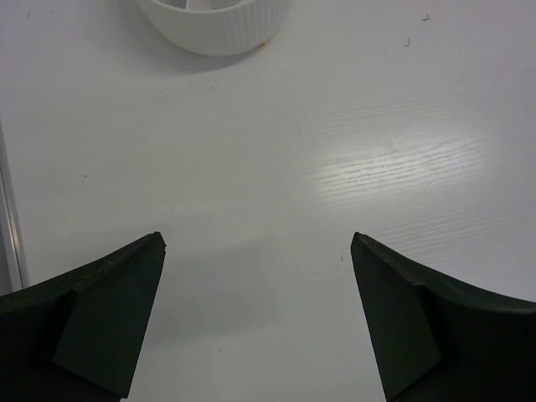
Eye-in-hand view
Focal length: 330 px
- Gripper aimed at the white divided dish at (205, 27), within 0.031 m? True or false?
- False
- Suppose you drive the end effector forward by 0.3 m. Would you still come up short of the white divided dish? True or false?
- False
